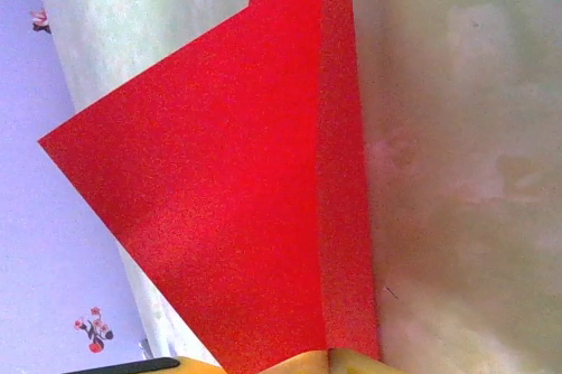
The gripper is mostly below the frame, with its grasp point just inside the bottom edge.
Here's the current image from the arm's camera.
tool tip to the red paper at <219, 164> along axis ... 1.8 inches
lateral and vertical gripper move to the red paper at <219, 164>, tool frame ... left 1.2 inches / up 1.2 inches
